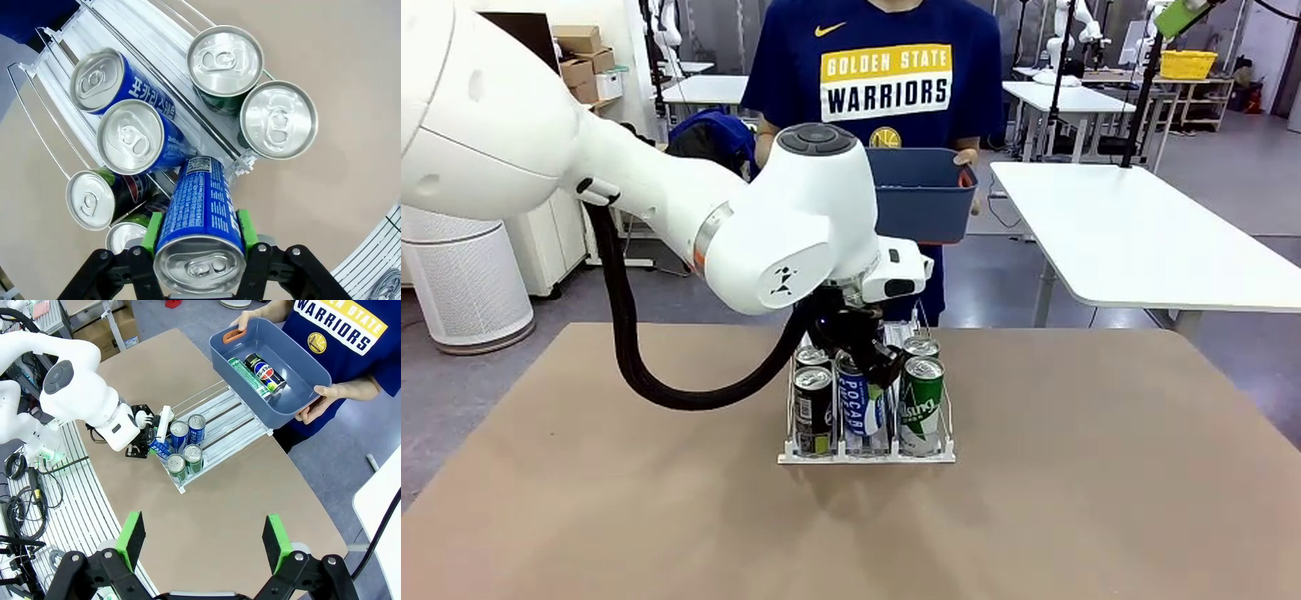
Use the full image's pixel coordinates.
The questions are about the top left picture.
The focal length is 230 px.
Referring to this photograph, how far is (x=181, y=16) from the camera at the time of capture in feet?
0.919

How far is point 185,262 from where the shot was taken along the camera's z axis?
4.17 inches

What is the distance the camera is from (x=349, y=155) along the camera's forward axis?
0.878 ft

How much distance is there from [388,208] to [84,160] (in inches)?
18.92

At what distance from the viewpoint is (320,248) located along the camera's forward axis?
0.907 ft

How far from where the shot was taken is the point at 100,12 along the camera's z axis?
0.950 feet

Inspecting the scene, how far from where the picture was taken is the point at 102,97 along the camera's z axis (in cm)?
15.1

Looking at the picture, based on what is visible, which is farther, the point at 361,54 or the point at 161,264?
the point at 361,54

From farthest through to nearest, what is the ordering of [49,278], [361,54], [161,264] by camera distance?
1. [49,278]
2. [361,54]
3. [161,264]

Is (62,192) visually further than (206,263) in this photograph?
Yes

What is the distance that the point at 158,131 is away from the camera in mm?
145

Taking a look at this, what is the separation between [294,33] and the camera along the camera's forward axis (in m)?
0.268

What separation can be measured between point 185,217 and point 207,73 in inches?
3.60

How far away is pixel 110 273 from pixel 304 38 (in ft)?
1.105

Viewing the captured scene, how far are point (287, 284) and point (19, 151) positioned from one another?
1.459 feet

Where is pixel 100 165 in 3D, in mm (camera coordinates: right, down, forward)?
(-143, 20, 297)

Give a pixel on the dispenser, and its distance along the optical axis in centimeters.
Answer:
[147, 32], 28.3 centimeters

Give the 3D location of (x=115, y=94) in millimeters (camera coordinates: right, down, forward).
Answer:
(-60, -40, 147)
